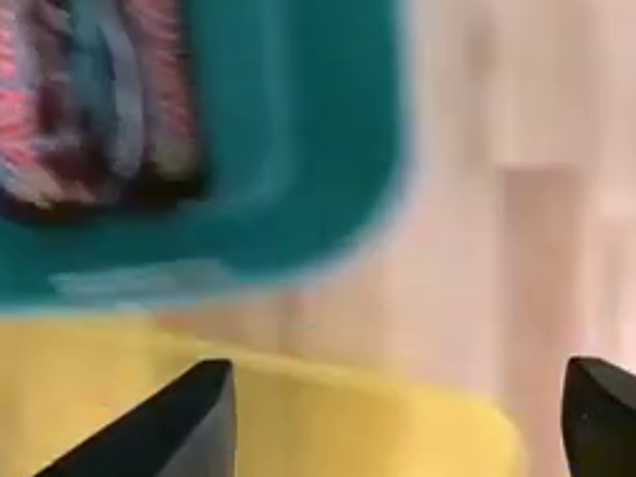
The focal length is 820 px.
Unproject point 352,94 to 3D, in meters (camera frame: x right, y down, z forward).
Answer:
(0.010, -0.043, 0.244)

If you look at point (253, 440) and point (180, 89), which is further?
point (253, 440)

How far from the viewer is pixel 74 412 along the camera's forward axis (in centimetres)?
27.9

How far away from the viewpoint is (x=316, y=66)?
26.6 cm

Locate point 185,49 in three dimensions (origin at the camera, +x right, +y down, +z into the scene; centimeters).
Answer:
(-4.2, -6.0, 26.1)

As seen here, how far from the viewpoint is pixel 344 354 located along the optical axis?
29.9cm

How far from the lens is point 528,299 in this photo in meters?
0.31

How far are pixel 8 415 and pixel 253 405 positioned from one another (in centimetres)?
8.3

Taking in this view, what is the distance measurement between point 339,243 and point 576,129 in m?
0.14

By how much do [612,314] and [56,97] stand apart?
22.0cm

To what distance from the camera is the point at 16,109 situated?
0.24 meters

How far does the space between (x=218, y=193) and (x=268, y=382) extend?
0.07m

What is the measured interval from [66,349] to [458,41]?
178 millimetres

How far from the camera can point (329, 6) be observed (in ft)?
0.83

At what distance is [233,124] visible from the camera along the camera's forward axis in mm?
281

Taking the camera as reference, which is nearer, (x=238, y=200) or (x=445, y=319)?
(x=238, y=200)

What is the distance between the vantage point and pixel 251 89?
0.927ft

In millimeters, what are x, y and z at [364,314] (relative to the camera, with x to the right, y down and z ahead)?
(17, 28, 300)

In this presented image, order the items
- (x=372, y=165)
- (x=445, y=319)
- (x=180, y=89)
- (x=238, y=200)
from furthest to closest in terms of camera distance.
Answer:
1. (x=445, y=319)
2. (x=238, y=200)
3. (x=180, y=89)
4. (x=372, y=165)

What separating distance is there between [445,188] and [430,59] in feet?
0.16

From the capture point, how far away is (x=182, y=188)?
0.873 feet

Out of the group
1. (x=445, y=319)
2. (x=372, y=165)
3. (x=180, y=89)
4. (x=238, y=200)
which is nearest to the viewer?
(x=372, y=165)
